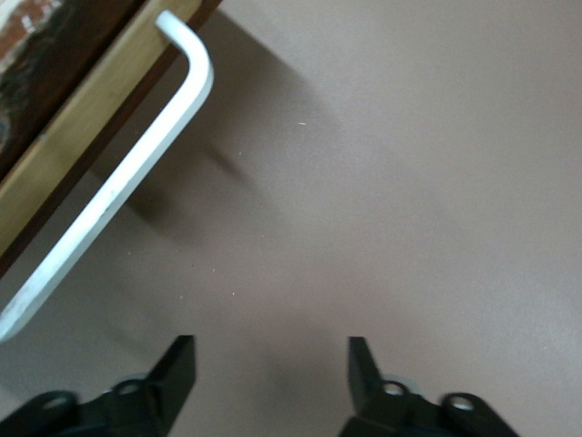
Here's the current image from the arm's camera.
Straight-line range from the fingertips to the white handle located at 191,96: 4.7 inches.
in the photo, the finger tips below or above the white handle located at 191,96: Below.
